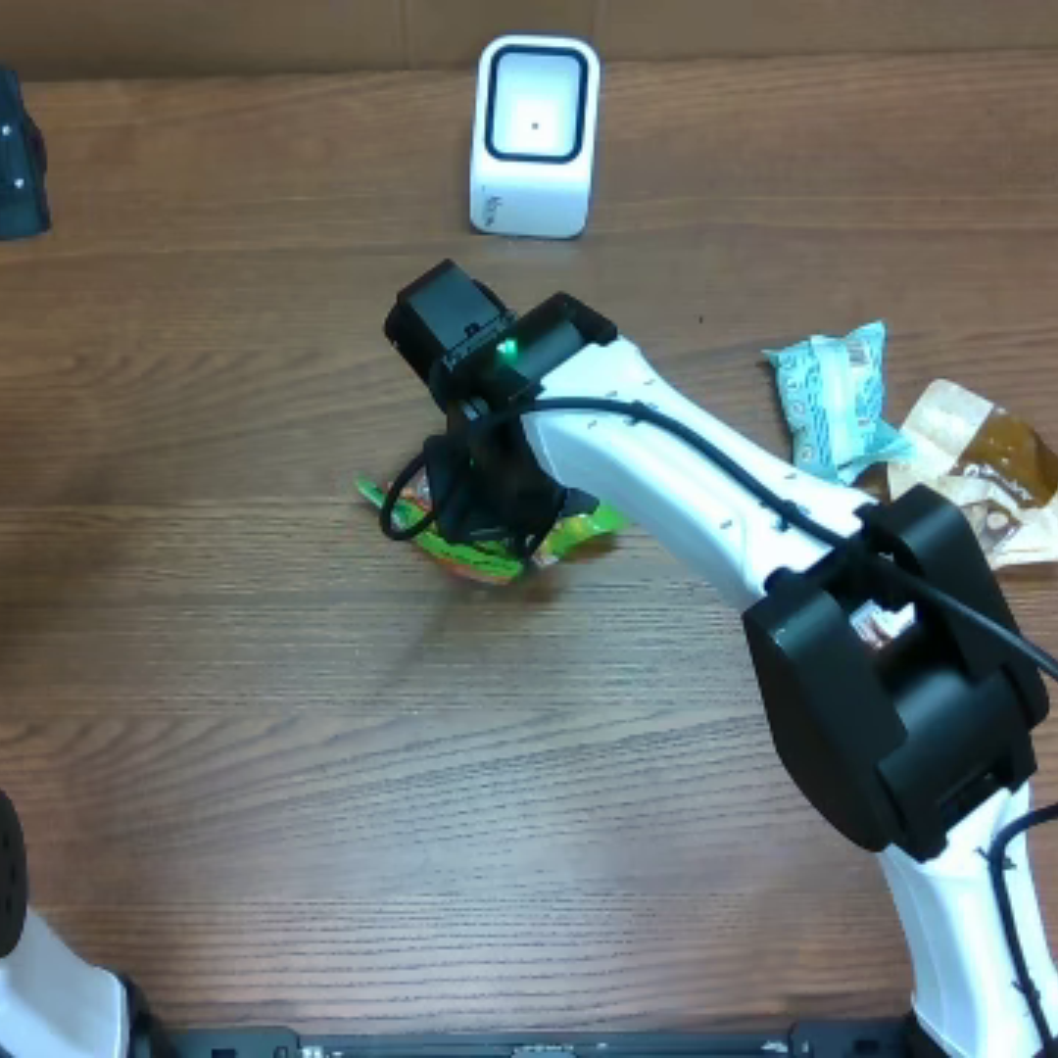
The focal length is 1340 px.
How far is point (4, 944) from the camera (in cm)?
48.8
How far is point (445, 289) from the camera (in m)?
0.732
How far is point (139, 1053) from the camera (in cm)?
69.8
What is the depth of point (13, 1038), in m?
0.585
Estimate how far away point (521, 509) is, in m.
0.812
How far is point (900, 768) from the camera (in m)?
0.518
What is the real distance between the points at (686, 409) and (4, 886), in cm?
34.3
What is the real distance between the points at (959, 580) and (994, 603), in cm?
2.0
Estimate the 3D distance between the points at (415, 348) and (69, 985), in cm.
37.6
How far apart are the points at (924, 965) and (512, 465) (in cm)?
32.4
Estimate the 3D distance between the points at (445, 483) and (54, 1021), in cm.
38.2
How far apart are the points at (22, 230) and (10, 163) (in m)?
0.027
